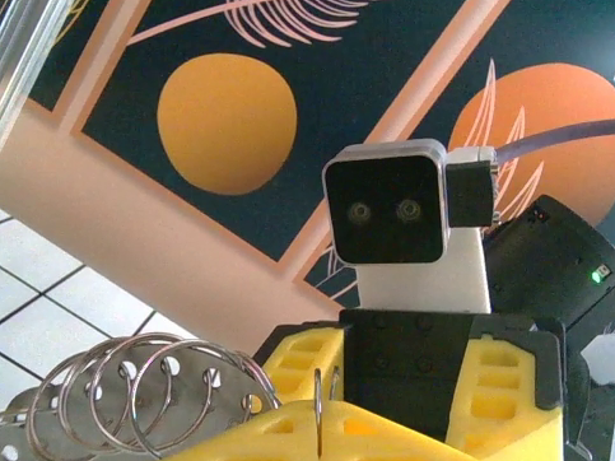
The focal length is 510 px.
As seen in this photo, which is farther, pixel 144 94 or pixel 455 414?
pixel 144 94

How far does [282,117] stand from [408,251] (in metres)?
0.480

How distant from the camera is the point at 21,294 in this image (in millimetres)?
496

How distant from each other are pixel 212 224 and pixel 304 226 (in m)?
0.125

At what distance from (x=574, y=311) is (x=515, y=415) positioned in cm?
13.8

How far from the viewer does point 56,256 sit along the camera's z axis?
585 mm

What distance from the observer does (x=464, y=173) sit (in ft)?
0.562

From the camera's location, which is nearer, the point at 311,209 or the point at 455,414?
the point at 455,414

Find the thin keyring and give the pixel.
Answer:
[318, 396]

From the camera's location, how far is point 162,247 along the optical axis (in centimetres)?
68.7

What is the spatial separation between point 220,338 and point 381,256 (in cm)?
56.7

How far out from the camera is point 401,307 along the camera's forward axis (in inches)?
7.66

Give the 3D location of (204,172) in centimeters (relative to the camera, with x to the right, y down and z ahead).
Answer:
(-13.4, -7.5, 65.9)

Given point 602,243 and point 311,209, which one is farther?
point 311,209

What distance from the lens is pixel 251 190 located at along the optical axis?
26.08 inches

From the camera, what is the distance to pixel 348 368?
180 millimetres

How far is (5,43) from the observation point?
597mm

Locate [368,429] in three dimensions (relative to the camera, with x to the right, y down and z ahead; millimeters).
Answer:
(10, 31, 78)
